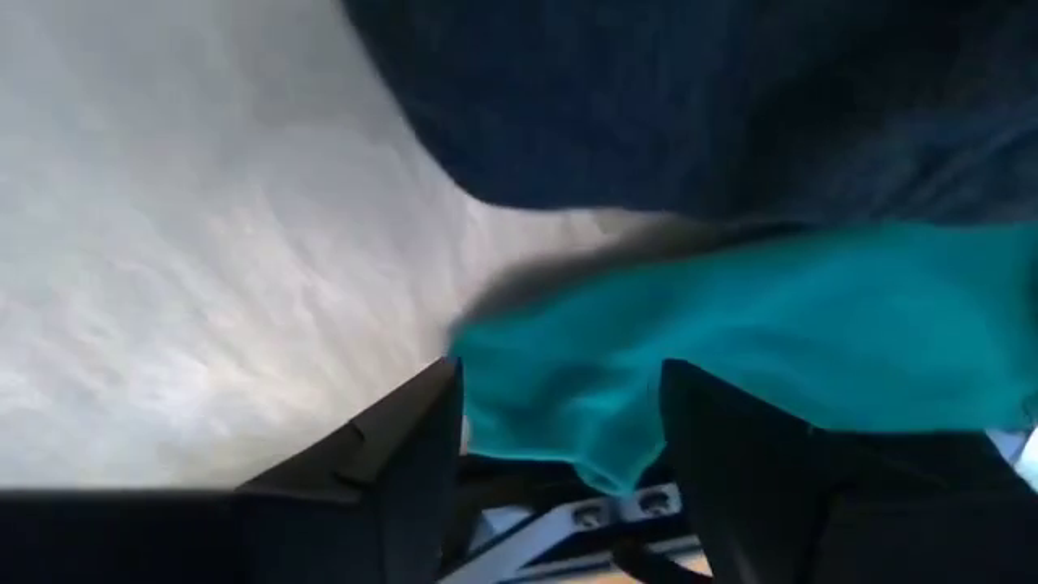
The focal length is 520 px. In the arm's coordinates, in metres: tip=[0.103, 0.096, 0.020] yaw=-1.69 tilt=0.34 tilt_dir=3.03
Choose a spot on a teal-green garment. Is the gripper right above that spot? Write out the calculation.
Teal-green garment: pixel (866, 323)
Going straight down, the gripper lands at: (561, 311)
Error right in the image ≈ 0.075 m
Error up in the image ≈ -0.003 m
Image right, in the arm's axes = (cos(yaw), sin(yaw)) = (cos(-1.69), sin(-1.69)) = (-0.119, -0.993)
Image up, in the arm's axes = (-sin(yaw), cos(yaw)) = (0.993, -0.119)
Move = error right × image right + error up × image up = 0.075 × (-0.119, -0.993) + (-0.003) × (0.993, -0.119) = (-0.012, -0.074) m
Target = tip + move = (0.103, 0.096) + (-0.012, -0.074) = (0.091, 0.022) m
Distance to move = √((-0.012)² + (-0.074)²) = 0.075 m
Lined up (within 0.02 m)? 0.075 ≥ 0.02, so no
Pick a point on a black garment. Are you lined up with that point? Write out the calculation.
Black garment: pixel (831, 112)
Going straight down, the gripper lands at: (561, 311)
Error right in the image ≈ 0.047 m
Error up in the image ≈ 0.049 m
Image right, in the arm's axes = (cos(yaw), sin(yaw)) = (cos(-1.69), sin(-1.69)) = (-0.119, -0.993)
Image up, in the arm's axes = (-sin(yaw), cos(yaw)) = (0.993, -0.119)
Move = error right × image right + error up × image up = 0.047 × (-0.119, -0.993) + 0.049 × (0.993, -0.119) = (0.043, -0.053) m
Target = tip + move = (0.103, 0.096) + (0.043, -0.053) = (0.146, 0.043) m
Distance to move = √(0.043² + (-0.053)²) = 0.068 m
Lined up (within 0.02 m)? 0.068 ≥ 0.02, so no
